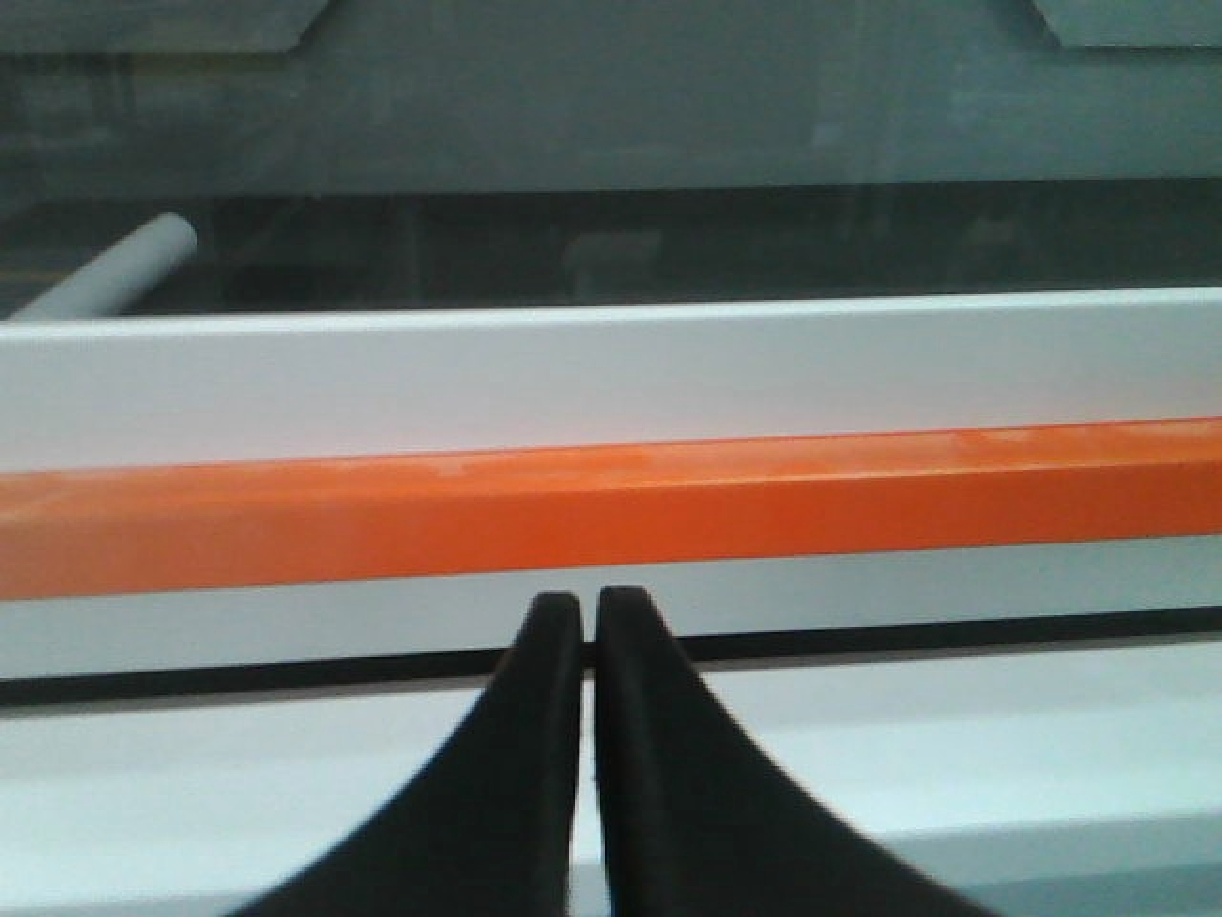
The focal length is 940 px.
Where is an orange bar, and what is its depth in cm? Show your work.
Pixel: (138, 530)
Edges: (608, 448), (613, 564)
Size in pixels = √((613 − 608)² + (564 − 448)²) = 116 px
True size ≈ 3.0 cm
Depth = focal length × true size / size in pixels = 940 × 3.0 / 116 = 24.3 cm
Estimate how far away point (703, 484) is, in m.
0.23
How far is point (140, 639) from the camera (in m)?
0.27
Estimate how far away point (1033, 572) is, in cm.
27.7
